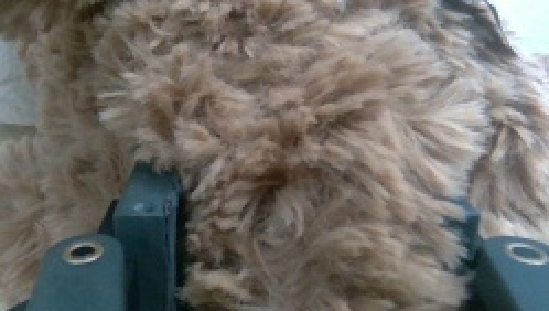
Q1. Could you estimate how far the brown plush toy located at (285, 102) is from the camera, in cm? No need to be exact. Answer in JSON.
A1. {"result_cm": 8}

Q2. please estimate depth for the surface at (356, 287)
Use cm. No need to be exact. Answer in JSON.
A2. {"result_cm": 7}

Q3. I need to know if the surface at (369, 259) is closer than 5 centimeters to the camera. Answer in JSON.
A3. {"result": false}

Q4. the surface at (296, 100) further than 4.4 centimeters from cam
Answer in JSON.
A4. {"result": true}

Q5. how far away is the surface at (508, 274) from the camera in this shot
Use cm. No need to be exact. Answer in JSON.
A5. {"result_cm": 7}

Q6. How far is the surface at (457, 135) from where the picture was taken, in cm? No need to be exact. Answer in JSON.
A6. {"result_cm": 9}

